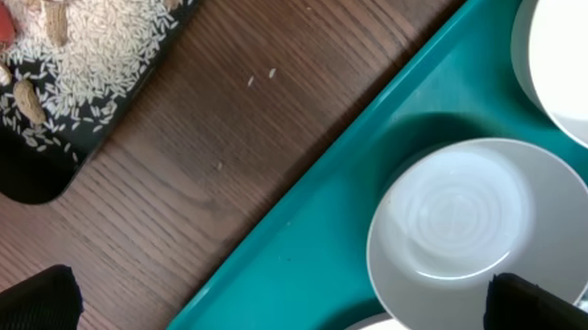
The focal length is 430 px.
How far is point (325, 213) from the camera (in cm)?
27.2
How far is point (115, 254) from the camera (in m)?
0.29
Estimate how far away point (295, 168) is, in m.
0.27
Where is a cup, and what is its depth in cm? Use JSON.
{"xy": [486, 211], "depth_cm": 26.3}
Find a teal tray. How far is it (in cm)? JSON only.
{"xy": [287, 293], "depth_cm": 28.6}
